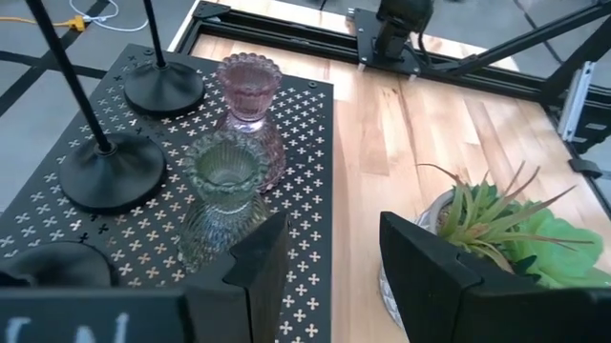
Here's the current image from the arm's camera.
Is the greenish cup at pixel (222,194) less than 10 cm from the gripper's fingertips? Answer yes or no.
yes
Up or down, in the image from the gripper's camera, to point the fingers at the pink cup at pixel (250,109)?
up
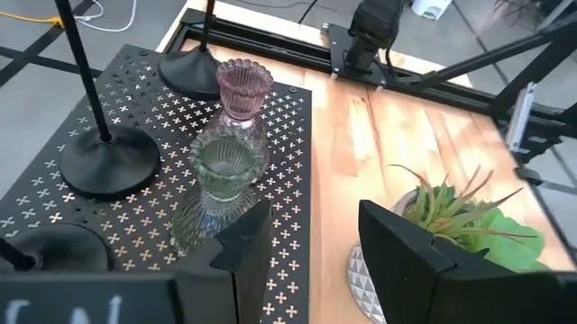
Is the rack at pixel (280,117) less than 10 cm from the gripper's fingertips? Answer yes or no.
no
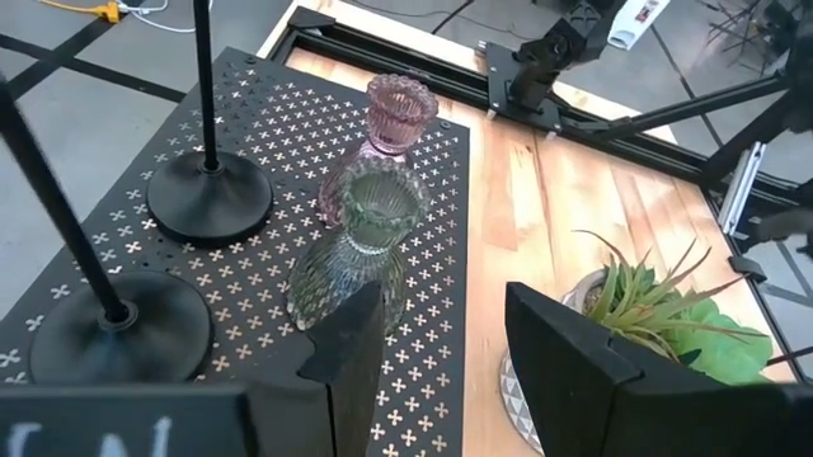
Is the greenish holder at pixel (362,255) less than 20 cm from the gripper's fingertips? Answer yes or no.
yes
